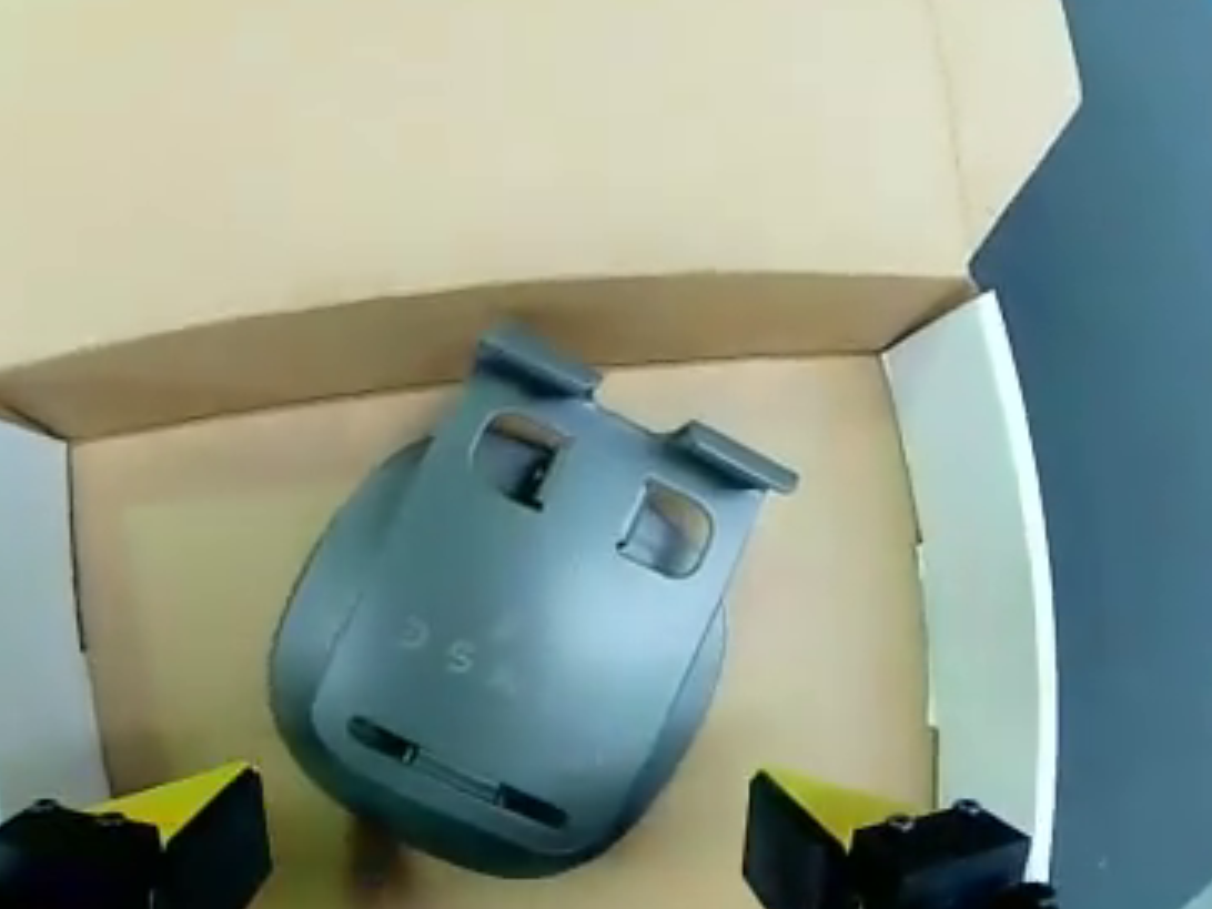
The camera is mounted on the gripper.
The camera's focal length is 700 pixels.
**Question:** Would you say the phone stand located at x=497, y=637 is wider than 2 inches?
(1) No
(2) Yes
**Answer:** 2

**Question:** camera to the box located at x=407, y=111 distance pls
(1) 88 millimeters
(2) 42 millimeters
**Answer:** 1

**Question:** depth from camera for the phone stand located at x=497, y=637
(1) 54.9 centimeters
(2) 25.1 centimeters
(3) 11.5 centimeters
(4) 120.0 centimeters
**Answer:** 3

